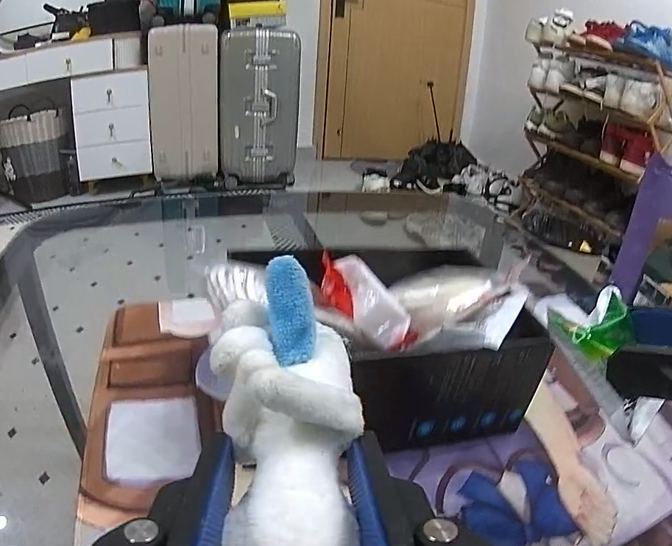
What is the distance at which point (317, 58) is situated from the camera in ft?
7.61

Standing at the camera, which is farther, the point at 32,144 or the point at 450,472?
the point at 32,144

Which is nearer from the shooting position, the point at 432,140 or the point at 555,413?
the point at 555,413

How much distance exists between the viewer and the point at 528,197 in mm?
1974

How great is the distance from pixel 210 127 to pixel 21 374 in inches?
70.15

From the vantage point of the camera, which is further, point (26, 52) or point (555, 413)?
point (26, 52)

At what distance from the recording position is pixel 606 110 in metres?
1.40

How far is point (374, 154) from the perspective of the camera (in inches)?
105.93

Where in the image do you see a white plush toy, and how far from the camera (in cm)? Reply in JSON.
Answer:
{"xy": [292, 465], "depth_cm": 10.2}

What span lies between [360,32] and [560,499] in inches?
101.04

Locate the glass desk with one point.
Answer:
(1, 428)

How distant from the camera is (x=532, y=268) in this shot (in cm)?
51.2

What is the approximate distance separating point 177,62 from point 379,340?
1.85 m

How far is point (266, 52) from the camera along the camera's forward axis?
176.4cm

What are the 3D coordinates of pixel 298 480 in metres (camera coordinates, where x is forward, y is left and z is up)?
(0.098, 0.008, -0.049)

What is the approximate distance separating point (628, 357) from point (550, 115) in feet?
6.43

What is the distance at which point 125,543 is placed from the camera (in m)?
0.06

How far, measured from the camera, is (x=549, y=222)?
3.908ft

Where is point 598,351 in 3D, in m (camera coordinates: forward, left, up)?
(0.150, -0.101, -0.027)
